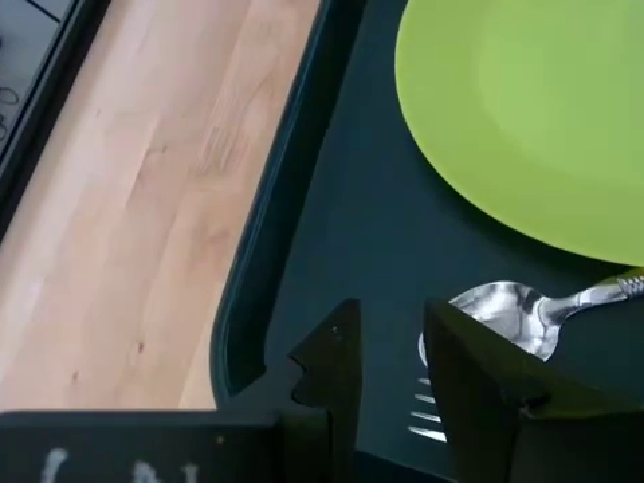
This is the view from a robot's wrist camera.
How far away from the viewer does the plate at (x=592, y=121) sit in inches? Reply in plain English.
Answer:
Approximately 8.2 inches.
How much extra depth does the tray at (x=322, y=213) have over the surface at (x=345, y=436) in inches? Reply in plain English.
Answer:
About 7.3 inches.
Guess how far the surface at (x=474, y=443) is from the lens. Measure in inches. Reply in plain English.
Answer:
Estimated at 2.8 inches.
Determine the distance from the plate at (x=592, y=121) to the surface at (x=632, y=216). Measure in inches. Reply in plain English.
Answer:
That's roughly 2.2 inches.
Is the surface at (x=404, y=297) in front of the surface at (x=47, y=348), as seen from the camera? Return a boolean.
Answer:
true
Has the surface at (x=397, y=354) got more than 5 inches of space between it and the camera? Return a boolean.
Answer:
true
